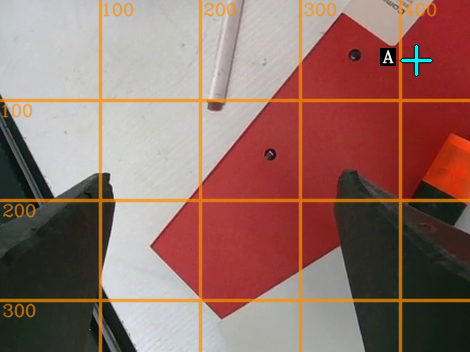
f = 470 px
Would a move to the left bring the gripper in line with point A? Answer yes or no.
No.
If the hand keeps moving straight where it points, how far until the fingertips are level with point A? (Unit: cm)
13.7
